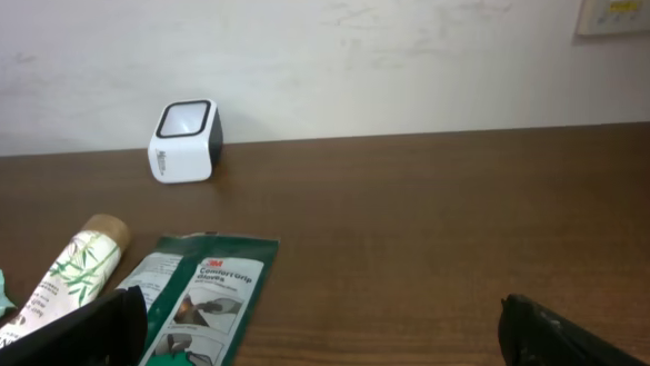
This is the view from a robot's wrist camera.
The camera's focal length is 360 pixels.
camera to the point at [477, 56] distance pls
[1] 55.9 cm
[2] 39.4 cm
[1]
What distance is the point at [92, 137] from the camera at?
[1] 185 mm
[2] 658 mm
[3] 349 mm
[2]
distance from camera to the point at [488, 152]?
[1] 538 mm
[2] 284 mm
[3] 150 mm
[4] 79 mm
[1]
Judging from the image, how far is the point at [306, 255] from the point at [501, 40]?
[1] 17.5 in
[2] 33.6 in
[1]
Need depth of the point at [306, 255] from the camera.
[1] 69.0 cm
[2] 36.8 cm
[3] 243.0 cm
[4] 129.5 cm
[2]
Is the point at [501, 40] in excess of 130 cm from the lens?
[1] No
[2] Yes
[1]
